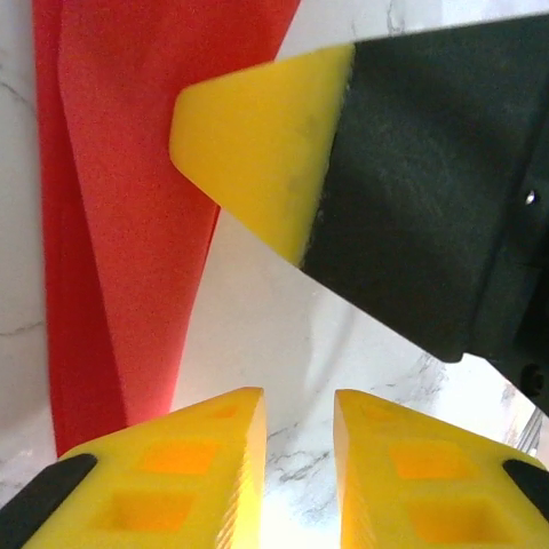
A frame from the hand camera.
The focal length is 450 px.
Prompt: Am I, at my fingertips, closer than 3.8 centimetres to the red paper sheet @ (128, 228)? Reply YES or NO.
Response: NO

